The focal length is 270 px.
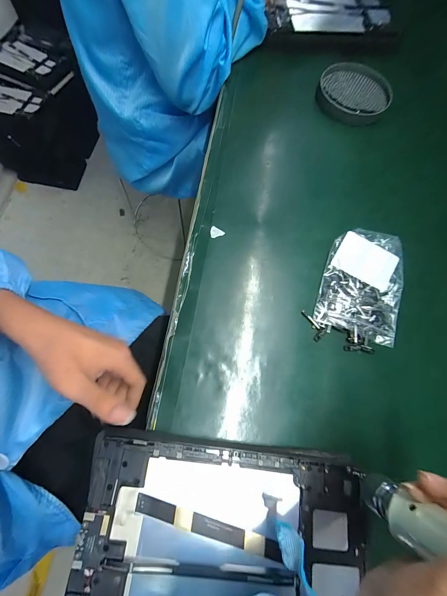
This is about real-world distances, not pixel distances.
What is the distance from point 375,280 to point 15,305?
0.40 meters

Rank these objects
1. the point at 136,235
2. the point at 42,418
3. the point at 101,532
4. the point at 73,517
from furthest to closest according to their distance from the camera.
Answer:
the point at 136,235 > the point at 73,517 > the point at 42,418 > the point at 101,532

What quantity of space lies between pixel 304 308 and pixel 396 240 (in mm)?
149

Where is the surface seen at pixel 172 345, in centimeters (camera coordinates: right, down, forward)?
(-5.7, 5.3, 30.1)

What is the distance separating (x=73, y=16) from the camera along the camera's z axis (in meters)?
0.45

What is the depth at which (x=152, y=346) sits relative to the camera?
45.9 cm

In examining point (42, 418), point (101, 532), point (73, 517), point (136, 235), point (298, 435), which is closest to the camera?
point (101, 532)

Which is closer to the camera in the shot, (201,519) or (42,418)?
(201,519)

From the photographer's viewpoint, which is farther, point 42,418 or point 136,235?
point 136,235

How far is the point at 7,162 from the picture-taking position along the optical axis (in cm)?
104.9

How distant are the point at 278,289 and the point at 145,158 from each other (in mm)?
521

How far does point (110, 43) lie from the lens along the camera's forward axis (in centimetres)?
46.7

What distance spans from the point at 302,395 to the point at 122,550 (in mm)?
209

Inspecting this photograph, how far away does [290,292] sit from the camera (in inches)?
13.01

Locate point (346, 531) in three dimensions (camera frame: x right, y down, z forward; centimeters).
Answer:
(10.9, 20.6, 23.8)

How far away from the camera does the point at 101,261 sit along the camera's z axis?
115.7 centimetres

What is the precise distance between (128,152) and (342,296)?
64.0 cm

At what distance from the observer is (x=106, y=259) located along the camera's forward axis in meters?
1.16

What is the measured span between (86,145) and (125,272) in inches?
23.23

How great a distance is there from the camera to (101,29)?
0.45m

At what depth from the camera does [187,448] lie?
0.802 ft

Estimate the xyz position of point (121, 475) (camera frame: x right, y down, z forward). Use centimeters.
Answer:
(-8.9, 15.4, 23.4)

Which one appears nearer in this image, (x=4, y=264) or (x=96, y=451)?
(x=96, y=451)
